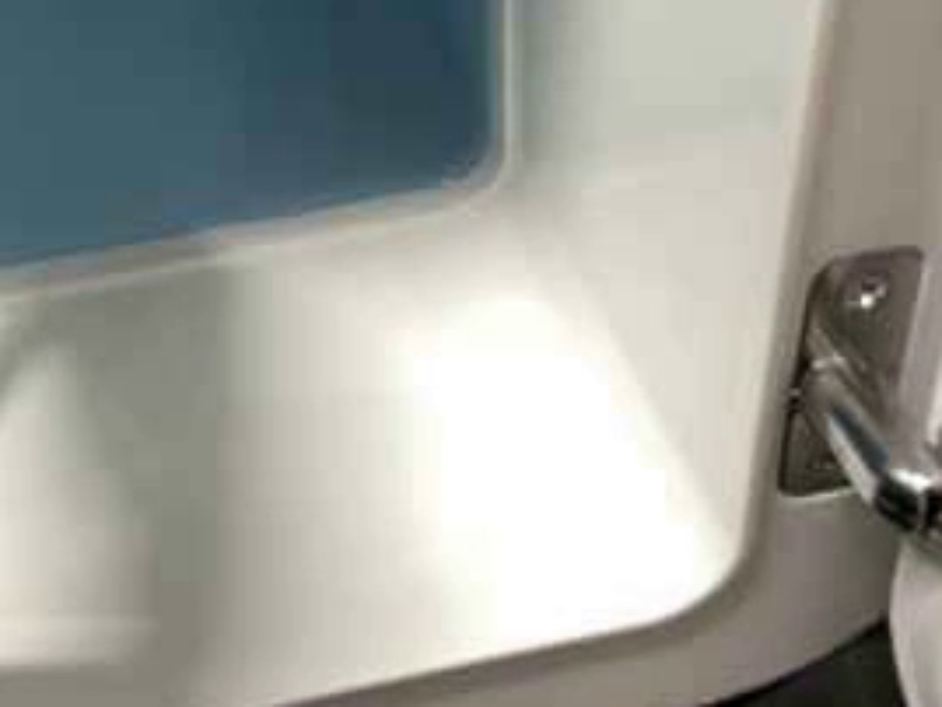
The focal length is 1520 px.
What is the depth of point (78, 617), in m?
0.193
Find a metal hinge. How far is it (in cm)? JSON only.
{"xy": [852, 439], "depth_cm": 16.2}
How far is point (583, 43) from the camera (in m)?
0.203
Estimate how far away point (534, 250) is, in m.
0.232
